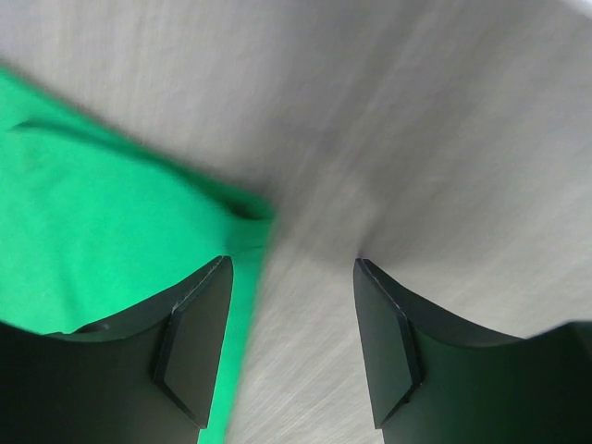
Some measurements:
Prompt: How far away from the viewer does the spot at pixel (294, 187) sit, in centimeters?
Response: Estimated at 14.9 cm.

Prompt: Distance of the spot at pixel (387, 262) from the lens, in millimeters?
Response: Close to 149 mm.

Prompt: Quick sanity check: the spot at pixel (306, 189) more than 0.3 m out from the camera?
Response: nope

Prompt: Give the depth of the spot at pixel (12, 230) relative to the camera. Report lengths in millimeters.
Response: About 255 mm from the camera.

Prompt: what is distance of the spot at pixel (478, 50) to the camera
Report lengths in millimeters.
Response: 104 mm from the camera.

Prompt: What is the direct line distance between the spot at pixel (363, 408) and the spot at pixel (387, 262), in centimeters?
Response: Straight line: 10.0 cm.

